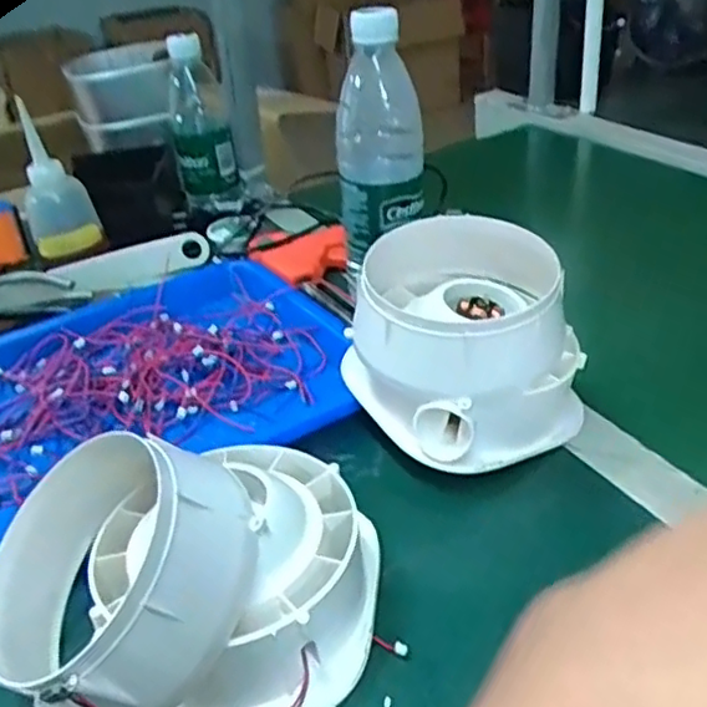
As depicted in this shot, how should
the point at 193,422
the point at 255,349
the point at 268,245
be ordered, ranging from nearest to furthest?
the point at 193,422 → the point at 255,349 → the point at 268,245

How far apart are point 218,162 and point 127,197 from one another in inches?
4.35

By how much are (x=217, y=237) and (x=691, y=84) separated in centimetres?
71.1

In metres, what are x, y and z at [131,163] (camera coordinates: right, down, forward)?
(-0.212, -0.181, 0.719)

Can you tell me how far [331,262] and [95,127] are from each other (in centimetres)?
36.2

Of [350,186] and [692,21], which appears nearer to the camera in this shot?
[350,186]

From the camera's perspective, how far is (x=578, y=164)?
3.553 ft

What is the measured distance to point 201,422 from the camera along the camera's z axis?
518 millimetres

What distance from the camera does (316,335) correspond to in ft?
1.895

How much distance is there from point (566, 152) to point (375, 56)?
0.636 metres

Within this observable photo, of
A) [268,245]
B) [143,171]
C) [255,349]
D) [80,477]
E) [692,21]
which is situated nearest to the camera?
[80,477]

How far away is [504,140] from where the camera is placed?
1.074 meters

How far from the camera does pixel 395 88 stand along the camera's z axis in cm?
52.4

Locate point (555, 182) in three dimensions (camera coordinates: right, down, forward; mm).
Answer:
(298, -252, 1109)

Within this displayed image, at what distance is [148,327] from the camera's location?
23.71 inches

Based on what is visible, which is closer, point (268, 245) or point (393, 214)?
point (393, 214)

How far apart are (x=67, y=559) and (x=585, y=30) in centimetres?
89.0

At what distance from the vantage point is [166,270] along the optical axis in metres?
0.655

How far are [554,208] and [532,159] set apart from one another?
88 mm

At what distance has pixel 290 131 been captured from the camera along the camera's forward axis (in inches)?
44.68

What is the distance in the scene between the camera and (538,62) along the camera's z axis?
1003mm

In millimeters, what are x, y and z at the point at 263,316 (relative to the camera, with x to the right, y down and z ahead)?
(-71, -29, 595)

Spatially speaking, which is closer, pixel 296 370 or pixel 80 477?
pixel 80 477
